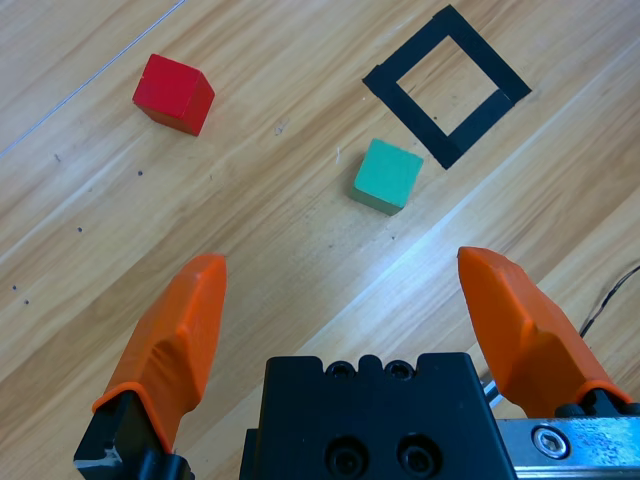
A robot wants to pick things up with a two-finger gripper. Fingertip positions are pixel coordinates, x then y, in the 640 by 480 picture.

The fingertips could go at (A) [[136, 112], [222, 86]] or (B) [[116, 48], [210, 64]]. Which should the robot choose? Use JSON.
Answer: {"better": "A", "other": "slips"}

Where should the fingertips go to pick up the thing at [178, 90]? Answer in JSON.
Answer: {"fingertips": [[162, 143], [195, 62]]}

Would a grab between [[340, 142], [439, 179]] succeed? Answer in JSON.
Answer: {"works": true}

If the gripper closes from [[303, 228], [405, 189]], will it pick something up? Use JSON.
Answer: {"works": false, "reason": "finger_hits_object"}

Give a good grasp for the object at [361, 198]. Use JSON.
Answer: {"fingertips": [[345, 166], [417, 197]]}

